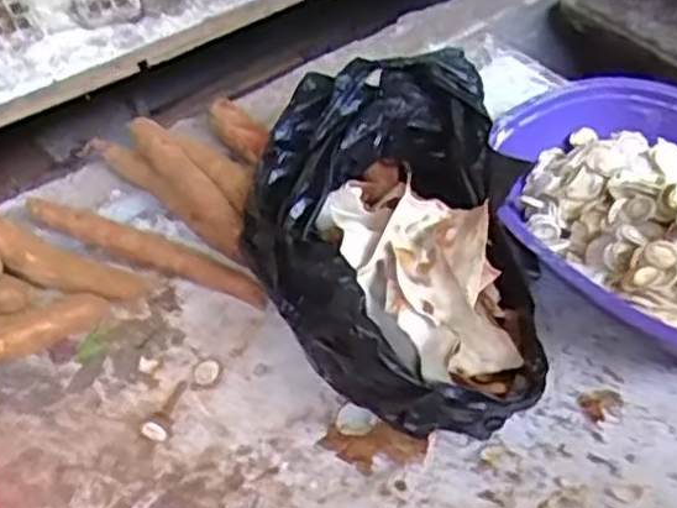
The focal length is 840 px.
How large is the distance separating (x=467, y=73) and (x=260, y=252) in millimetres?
222

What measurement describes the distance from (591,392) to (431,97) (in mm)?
259

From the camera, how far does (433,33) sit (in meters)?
0.897

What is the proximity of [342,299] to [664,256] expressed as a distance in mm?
227

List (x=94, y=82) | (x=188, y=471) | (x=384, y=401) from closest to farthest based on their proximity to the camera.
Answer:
(x=384, y=401), (x=188, y=471), (x=94, y=82)

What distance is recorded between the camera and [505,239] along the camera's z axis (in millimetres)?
603

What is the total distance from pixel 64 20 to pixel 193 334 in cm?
45.3

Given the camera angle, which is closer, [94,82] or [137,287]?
[137,287]

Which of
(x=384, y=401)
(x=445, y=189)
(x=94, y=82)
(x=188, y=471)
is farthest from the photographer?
(x=94, y=82)

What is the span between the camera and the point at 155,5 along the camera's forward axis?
0.965 m

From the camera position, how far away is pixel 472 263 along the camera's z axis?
589 mm

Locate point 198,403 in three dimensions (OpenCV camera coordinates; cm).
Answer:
(-10.4, 11.1, 63.1)

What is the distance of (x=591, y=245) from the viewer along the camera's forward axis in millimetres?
617

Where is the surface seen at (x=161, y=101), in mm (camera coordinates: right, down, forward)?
(-364, -312, 1750)

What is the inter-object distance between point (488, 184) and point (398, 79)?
125 mm

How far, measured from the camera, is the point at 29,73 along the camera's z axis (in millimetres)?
897

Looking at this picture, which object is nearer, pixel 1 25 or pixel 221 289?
pixel 221 289

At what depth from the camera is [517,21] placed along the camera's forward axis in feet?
3.070

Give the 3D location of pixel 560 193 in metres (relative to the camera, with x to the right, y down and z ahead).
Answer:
(0.178, -0.049, 0.672)

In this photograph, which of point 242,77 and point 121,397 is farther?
point 242,77

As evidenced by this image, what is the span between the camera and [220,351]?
2.165 feet

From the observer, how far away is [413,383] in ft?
1.692
